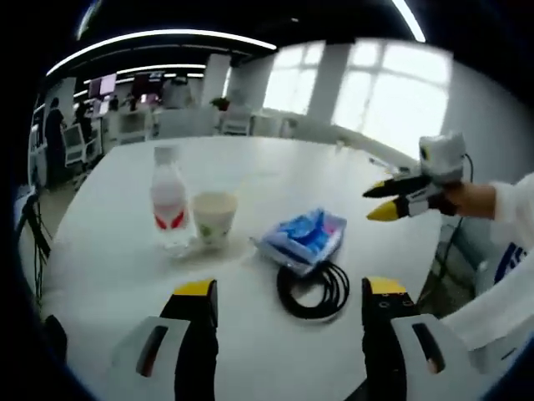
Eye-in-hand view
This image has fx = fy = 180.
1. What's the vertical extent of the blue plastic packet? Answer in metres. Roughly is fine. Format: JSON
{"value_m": 0.06}
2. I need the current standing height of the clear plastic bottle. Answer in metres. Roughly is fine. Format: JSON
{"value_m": 0.17}
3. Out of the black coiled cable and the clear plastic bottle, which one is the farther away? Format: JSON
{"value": "black coiled cable"}
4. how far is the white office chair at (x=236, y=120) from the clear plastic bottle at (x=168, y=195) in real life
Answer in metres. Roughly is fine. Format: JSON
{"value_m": 3.20}
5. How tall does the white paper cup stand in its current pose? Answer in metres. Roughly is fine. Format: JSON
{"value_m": 0.08}
